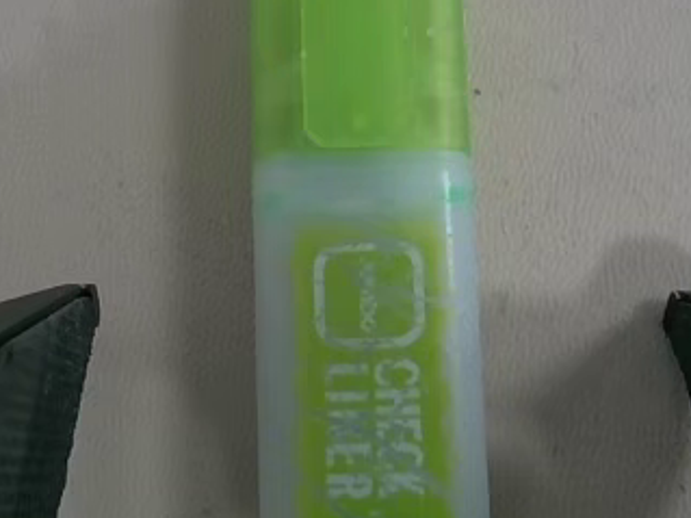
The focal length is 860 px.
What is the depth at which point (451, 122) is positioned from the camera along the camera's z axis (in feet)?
0.292

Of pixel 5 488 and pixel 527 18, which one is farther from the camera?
pixel 527 18

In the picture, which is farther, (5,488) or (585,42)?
(585,42)

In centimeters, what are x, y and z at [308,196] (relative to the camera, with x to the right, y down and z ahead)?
(-0.4, -0.6, 8.8)

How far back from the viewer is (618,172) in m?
0.109

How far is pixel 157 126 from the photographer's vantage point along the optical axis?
0.366ft

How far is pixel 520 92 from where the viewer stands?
0.363ft

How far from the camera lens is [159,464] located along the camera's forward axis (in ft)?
0.341

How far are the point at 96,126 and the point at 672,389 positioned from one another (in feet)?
0.263

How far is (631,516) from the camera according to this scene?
0.102 meters

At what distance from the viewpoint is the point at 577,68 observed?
109 millimetres

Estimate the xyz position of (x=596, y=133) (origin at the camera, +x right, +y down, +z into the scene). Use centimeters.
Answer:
(3.2, -1.6, 11.0)

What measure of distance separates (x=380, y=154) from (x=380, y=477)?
32 millimetres

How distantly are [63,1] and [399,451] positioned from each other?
76mm

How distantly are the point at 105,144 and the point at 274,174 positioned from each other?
0.034 metres

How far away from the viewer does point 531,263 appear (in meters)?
0.107

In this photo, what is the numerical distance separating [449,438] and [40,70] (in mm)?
73

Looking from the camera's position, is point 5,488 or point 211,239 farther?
point 211,239

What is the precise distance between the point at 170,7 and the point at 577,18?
0.053m

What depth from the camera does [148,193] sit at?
11.0 cm

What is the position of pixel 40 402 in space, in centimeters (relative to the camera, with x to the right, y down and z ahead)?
(-3.0, 1.4, 8.3)
